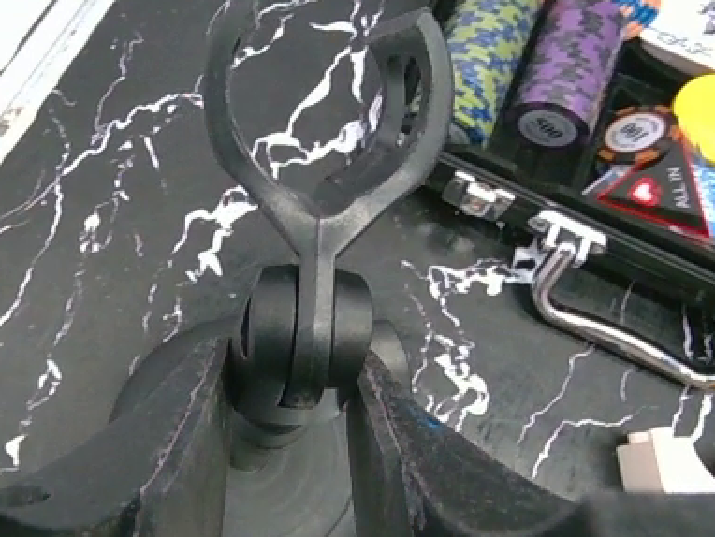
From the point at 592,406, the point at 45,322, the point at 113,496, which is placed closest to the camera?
the point at 113,496

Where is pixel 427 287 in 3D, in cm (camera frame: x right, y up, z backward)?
(3.2, -0.9, -34.7)

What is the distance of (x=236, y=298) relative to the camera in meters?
0.330

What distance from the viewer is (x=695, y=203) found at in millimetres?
356

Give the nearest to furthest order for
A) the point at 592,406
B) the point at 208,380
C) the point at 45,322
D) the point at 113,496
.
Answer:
1. the point at 113,496
2. the point at 208,380
3. the point at 45,322
4. the point at 592,406

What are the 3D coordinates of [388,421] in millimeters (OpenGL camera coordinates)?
(4, -21, -101)

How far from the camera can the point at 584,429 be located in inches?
13.28

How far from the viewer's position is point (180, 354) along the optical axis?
302 mm

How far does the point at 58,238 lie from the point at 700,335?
0.999 feet

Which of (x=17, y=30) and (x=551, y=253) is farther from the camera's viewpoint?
(x=17, y=30)

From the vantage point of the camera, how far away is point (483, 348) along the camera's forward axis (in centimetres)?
34.2

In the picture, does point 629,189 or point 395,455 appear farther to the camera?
point 629,189

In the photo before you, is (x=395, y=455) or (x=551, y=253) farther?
(x=551, y=253)

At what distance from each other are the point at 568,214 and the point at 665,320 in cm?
7.9

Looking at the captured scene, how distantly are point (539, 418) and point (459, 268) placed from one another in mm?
77

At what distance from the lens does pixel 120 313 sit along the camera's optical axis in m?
0.320

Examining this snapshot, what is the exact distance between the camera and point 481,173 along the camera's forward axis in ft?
1.078

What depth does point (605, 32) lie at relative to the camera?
0.355 meters

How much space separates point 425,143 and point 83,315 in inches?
8.95

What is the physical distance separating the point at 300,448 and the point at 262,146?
0.481ft

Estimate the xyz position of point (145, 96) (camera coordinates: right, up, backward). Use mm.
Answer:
(-105, 85, -356)

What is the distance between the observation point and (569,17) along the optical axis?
35.7 cm

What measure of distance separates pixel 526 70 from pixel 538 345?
0.426 feet
